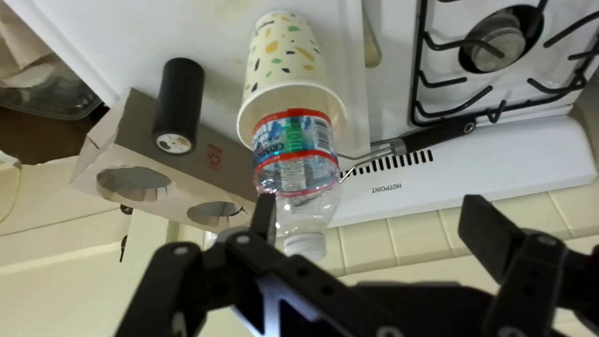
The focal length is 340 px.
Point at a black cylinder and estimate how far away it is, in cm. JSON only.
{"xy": [181, 85], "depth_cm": 31.7}
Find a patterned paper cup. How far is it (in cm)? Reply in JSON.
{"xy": [288, 81], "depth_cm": 23.4}
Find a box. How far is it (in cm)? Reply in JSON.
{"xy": [194, 188], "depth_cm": 39.0}
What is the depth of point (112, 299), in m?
0.752
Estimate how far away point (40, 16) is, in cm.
29.2
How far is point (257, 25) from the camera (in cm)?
30.5
